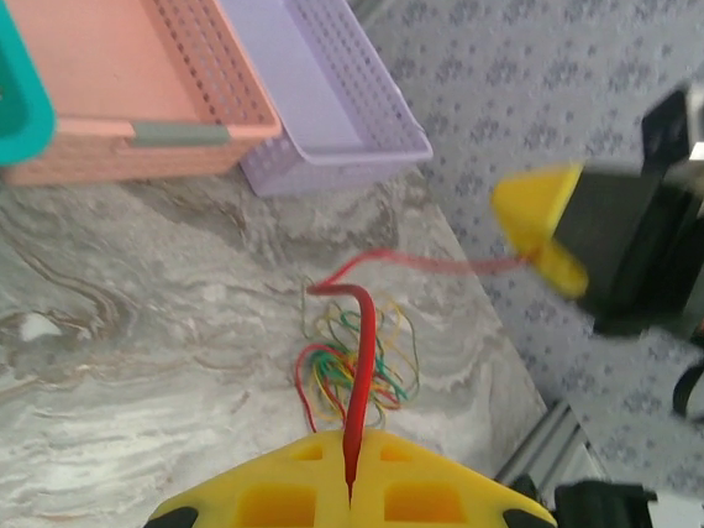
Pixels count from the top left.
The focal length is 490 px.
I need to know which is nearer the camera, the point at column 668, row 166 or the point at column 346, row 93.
The point at column 668, row 166.
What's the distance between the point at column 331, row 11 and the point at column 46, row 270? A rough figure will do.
Approximately 52 cm.
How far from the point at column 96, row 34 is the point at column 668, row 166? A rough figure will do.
Approximately 46 cm.
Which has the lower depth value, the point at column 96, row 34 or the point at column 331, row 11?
The point at column 96, row 34.
